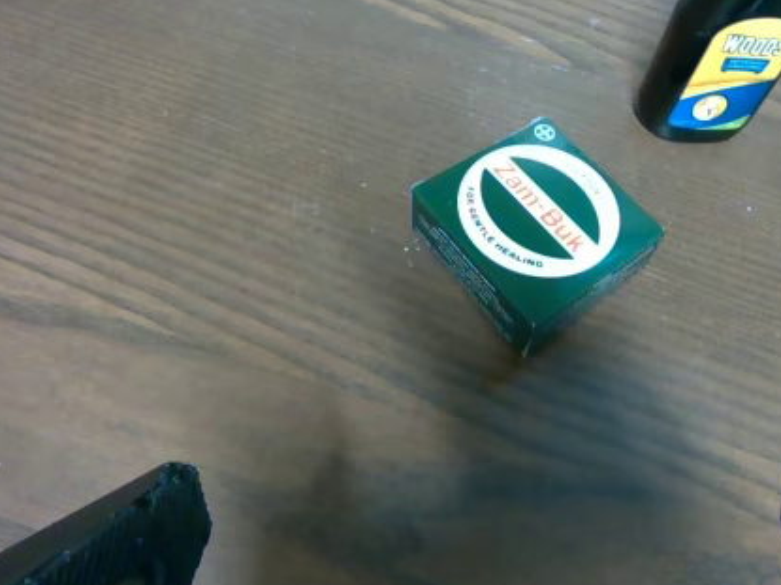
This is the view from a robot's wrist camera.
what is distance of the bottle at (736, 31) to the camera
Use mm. ~222 mm
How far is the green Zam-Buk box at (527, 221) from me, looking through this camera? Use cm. ~20.6 cm
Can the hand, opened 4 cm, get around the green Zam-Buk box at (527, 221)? No
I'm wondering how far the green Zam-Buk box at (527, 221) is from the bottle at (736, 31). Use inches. ~4.2 in
